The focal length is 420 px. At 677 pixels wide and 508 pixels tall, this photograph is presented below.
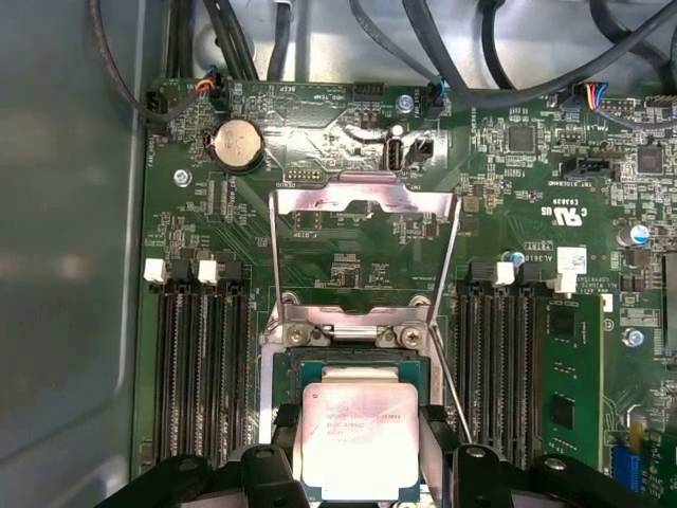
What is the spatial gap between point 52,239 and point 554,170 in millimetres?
193

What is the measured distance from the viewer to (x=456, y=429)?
0.573ft

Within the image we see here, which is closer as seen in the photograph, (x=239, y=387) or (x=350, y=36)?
(x=239, y=387)

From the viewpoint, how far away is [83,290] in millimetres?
140

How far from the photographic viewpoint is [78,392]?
5.47 inches

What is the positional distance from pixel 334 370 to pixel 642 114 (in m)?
0.176

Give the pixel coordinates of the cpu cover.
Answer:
(364, 191)

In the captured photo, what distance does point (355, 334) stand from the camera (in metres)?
0.172

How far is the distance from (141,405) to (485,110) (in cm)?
19.3

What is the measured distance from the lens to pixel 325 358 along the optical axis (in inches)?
6.36

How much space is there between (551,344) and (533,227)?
50 mm

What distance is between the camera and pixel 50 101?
120 mm

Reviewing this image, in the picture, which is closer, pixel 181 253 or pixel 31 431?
pixel 31 431

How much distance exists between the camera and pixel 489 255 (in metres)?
0.180

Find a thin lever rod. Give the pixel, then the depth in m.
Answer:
(451, 385), 0.175 m

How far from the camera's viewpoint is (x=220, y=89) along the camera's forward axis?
167mm

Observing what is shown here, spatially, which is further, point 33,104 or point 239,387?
point 239,387

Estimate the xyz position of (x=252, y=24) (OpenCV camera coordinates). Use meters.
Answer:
(-0.040, -0.113, 0.200)

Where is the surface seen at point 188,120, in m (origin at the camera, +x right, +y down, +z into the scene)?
(-0.063, -0.060, 0.180)
